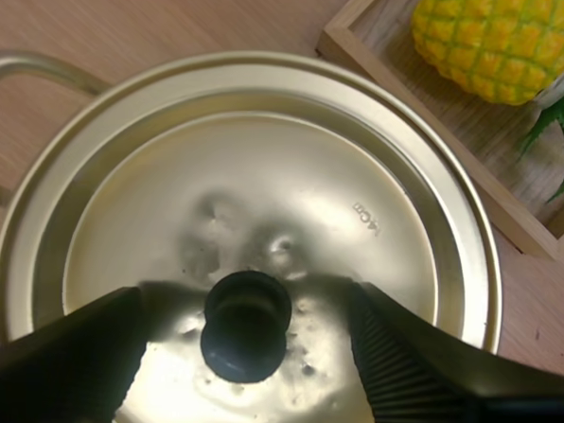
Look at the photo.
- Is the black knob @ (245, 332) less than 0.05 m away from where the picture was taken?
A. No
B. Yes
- A
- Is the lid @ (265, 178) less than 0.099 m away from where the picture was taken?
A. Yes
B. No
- B
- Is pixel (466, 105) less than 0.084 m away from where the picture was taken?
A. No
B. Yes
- A
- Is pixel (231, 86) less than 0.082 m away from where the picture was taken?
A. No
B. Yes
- A
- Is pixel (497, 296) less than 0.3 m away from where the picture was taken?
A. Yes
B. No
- A
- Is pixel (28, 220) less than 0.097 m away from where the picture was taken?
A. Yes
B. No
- B
